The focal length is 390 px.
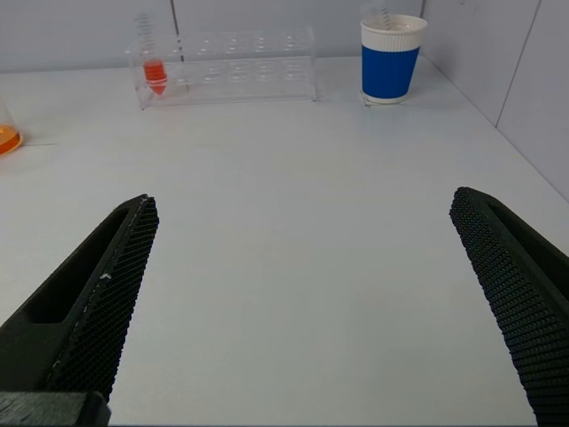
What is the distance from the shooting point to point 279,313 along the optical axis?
0.261 meters

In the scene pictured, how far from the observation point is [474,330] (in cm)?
24.8

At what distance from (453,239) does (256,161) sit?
0.204m

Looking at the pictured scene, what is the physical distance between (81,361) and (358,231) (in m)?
0.268

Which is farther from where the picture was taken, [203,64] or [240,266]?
[203,64]

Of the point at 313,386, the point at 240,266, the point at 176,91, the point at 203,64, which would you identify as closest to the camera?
the point at 313,386

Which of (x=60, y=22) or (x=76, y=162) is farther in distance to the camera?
(x=60, y=22)

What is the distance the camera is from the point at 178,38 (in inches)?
25.37

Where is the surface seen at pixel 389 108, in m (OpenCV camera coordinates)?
(0.131, -0.132, 0.501)

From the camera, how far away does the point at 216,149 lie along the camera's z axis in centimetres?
43.3

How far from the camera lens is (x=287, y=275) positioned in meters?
0.287

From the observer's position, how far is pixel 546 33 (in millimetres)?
367

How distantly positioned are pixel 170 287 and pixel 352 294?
13.0 centimetres

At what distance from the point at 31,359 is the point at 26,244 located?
1.000 feet

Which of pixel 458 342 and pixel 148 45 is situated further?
pixel 148 45

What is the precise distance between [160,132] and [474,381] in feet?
1.323

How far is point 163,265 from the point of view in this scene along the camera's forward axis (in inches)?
11.72

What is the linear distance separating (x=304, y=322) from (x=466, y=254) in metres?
0.138

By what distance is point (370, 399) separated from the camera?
0.214 meters

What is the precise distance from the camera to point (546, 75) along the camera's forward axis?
1.206 ft

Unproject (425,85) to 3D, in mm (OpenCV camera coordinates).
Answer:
(197, -179, 557)

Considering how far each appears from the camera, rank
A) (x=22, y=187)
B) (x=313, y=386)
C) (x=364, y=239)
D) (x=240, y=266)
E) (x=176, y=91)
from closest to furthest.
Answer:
1. (x=313, y=386)
2. (x=240, y=266)
3. (x=364, y=239)
4. (x=22, y=187)
5. (x=176, y=91)

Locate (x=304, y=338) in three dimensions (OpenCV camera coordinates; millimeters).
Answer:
(12, 78, 246)
